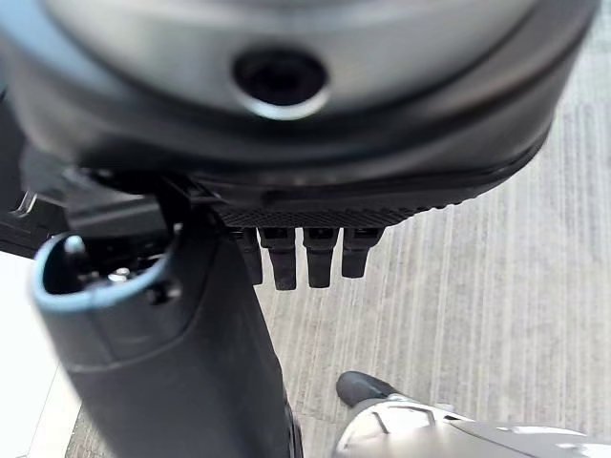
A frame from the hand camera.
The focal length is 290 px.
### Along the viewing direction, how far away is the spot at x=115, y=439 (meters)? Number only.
0.064

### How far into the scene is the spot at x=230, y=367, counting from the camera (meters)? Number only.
0.068

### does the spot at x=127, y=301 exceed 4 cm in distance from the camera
yes

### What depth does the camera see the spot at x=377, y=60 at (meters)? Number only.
0.044

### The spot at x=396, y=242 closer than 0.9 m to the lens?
yes

